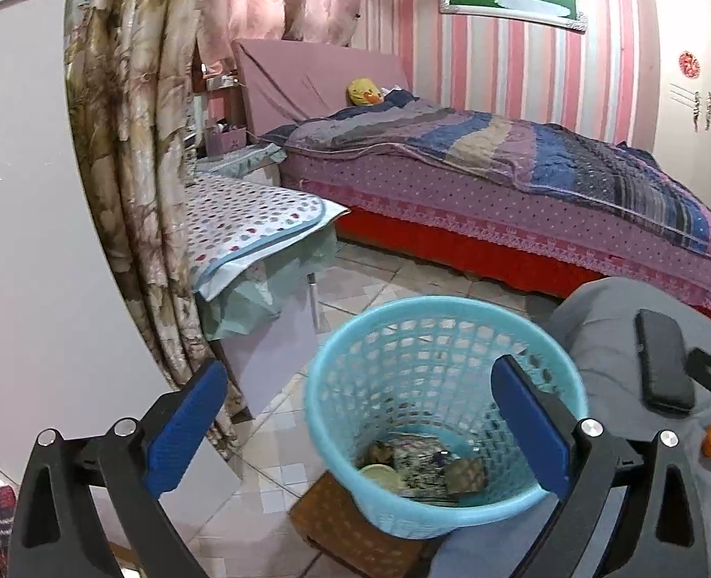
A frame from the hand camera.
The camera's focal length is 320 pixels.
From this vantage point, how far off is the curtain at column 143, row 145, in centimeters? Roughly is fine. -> 28 cm.
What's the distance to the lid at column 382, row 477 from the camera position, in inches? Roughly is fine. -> 15 in.
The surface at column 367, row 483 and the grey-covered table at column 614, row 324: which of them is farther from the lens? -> The grey-covered table at column 614, row 324.
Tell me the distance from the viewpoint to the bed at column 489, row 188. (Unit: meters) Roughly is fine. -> 0.98 m.
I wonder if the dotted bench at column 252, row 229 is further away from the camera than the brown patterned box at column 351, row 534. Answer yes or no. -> Yes.
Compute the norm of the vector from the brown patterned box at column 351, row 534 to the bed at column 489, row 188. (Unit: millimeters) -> 1027 mm.
